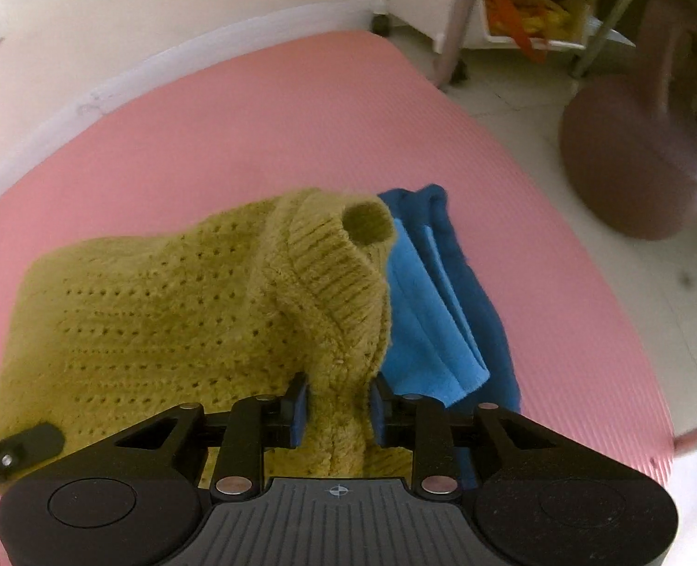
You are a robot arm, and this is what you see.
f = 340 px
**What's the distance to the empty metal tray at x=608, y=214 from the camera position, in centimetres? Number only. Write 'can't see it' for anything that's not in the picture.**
can't see it

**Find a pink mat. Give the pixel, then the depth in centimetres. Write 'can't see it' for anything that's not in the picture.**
x=250, y=126, 36.2 centimetres

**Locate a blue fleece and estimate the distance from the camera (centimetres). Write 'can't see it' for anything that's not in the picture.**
x=444, y=311, 19.0 centimetres

